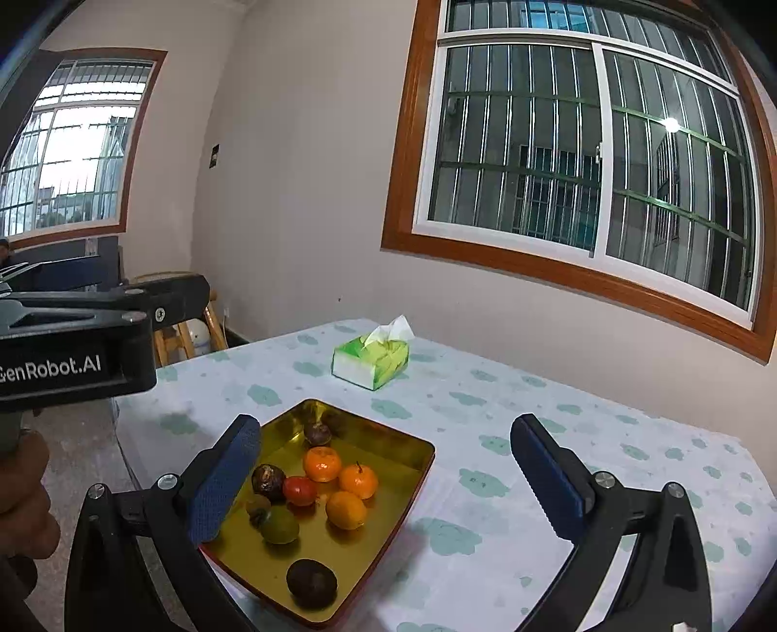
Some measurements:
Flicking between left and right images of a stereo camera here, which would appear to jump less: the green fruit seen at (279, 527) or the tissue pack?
The tissue pack
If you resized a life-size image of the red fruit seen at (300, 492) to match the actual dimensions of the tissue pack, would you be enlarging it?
Yes
